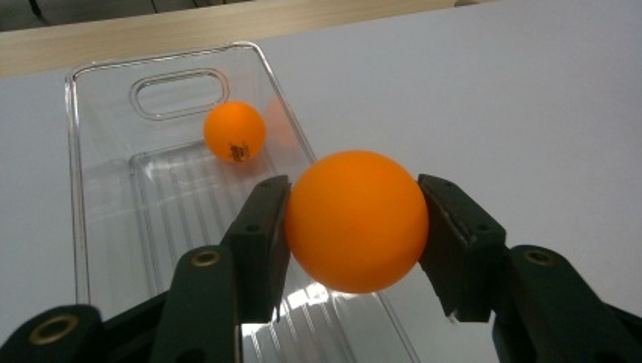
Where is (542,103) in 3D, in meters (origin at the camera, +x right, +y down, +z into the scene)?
(0.212, -0.075, 0.311)

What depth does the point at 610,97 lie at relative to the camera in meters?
0.33

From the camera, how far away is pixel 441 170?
25.3 centimetres

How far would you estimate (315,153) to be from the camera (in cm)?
24.8

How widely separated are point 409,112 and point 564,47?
235 millimetres

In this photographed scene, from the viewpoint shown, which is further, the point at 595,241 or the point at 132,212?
the point at 595,241

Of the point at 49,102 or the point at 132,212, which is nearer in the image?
the point at 132,212

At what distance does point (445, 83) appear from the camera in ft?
1.02

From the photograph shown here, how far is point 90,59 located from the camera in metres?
0.31

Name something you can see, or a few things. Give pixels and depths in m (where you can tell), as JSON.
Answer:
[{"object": "orange ball", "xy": [356, 221], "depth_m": 0.069}, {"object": "clear plastic bin", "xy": [106, 188]}]

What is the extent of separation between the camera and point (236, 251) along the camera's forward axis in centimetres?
7.2

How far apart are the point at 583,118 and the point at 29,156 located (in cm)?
45.4

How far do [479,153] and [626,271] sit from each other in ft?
0.41

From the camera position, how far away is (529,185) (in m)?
0.26

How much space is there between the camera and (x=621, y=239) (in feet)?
0.78

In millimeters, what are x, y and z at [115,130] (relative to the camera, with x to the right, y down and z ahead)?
(-134, -33, 213)

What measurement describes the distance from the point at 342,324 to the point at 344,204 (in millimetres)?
138
